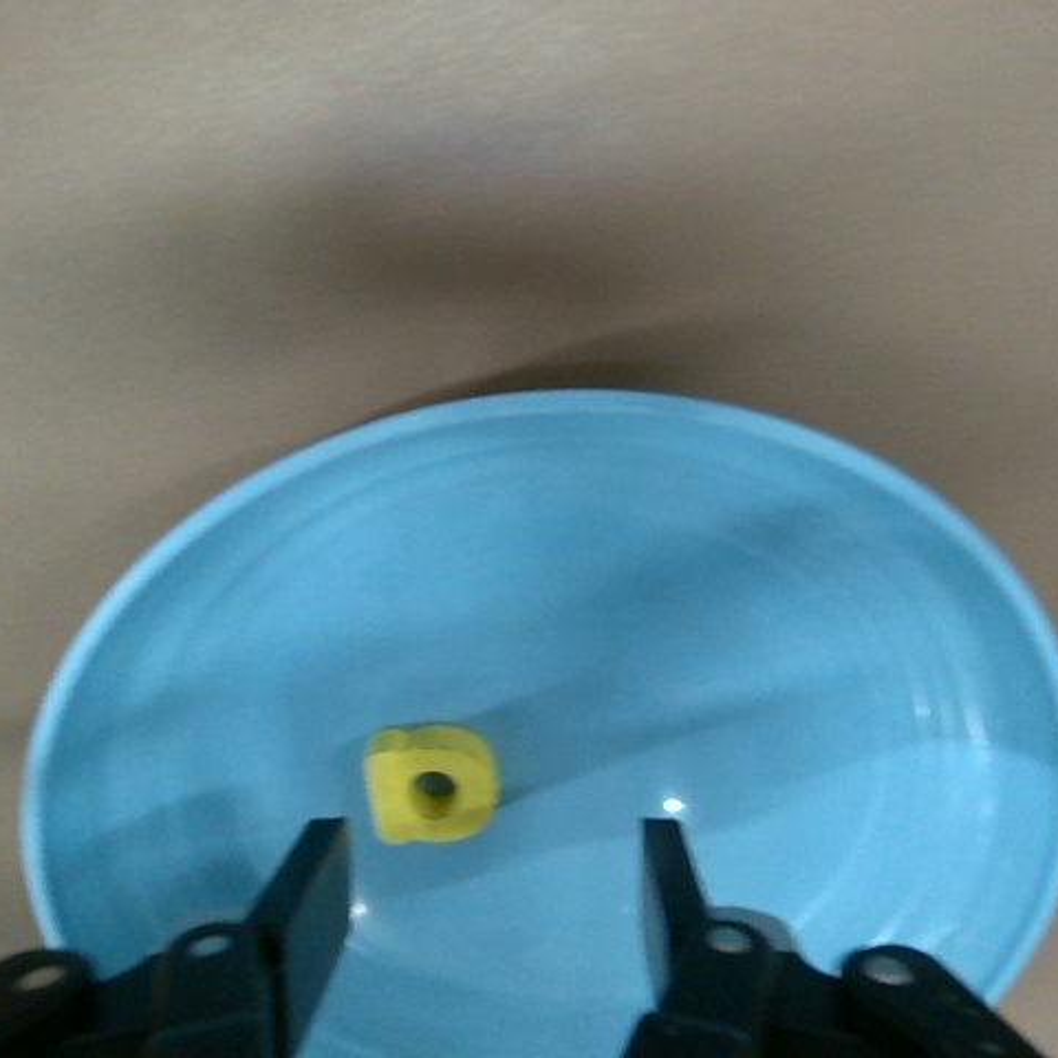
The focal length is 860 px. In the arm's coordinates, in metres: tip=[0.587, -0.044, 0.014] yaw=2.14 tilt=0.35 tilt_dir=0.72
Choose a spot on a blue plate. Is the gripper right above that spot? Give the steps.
Blue plate: at (827, 638)
Spot straight below the gripper: (493, 825)
Offset right in the image ≈ 0.066 m
Offset up in the image ≈ 0.037 m
Image right, in the arm's axes = (cos(yaw), sin(yaw)) = (cos(2.14), sin(2.14)) = (-0.539, 0.842)
Image up, in the arm's axes = (-sin(yaw), cos(yaw)) = (-0.842, -0.539)
Move = offset right × image right + offset up × image up = 0.066 × (-0.539, 0.842) + 0.037 × (-0.842, -0.539) = (-0.067, 0.036) m
New position = tip + move = (0.587, -0.044) + (-0.067, 0.036) = (0.520, -0.008) m
Length of the move = √((-0.067)² + 0.036²) = 0.076 m
Lined up (within 0.02 m)? 0.076 ≥ 0.02, so no
